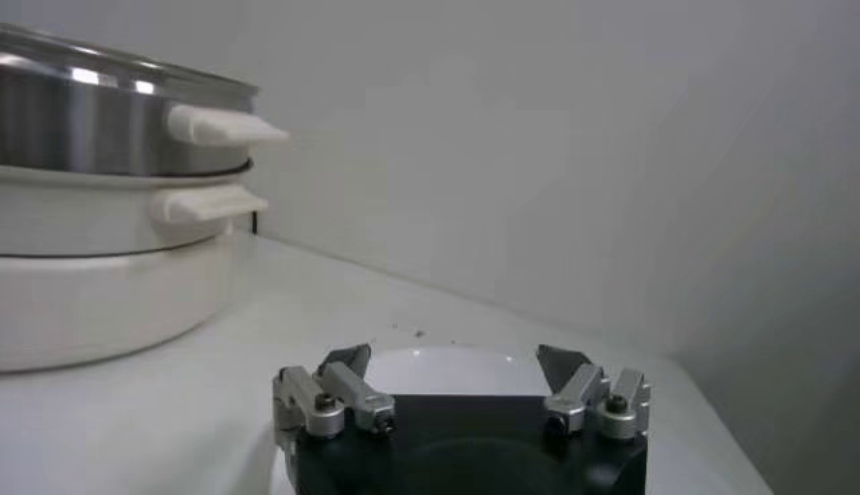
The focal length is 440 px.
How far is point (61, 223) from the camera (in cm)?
27.5
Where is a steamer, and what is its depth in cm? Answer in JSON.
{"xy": [94, 128], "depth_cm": 26.8}
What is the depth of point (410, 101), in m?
0.593
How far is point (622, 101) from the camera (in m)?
0.528
